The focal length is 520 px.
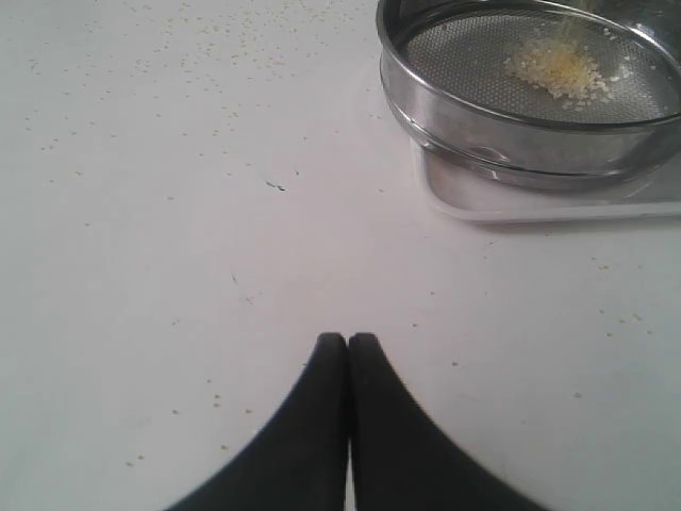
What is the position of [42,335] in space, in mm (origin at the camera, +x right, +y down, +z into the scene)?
(-143, 50, 256)

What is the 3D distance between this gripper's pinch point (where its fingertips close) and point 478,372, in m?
0.132

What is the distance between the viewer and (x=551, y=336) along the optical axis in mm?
244

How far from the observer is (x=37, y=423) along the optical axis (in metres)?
0.226

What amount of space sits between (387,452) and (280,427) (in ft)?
0.055

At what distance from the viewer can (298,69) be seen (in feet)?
1.305

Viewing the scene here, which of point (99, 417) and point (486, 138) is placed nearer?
point (99, 417)

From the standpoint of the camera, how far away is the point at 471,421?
0.715 feet

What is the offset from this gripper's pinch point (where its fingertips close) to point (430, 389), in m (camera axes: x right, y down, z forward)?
(0.038, 0.036, 0.109)

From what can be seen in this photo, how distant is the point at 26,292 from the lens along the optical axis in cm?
27.4

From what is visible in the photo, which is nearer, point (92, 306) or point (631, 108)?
point (92, 306)

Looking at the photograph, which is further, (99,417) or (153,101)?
(153,101)

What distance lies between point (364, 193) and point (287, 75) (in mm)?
136

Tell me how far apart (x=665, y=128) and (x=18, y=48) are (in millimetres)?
471

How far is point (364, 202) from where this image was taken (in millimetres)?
307

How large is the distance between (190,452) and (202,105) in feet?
0.795

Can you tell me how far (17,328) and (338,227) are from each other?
16.9cm

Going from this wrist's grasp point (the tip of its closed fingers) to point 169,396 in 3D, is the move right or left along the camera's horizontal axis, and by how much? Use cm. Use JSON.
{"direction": "left", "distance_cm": 7.6}

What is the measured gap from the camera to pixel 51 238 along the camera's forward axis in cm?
29.8

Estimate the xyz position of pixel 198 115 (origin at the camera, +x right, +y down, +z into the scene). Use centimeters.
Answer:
(-9.8, -8.1, 36.6)

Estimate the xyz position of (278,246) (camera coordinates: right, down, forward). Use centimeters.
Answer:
(-3.3, 0.8, 28.7)

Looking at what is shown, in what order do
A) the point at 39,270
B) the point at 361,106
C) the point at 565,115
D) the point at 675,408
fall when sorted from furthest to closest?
the point at 361,106 > the point at 565,115 > the point at 39,270 > the point at 675,408

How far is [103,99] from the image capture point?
1.257 feet

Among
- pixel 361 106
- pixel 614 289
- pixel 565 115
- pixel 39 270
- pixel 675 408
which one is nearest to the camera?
pixel 675 408

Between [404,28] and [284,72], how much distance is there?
9.4 cm

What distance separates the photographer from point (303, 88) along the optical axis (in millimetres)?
383

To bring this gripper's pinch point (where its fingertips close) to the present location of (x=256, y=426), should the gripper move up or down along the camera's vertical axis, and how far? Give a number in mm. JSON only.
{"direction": "down", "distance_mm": 49}
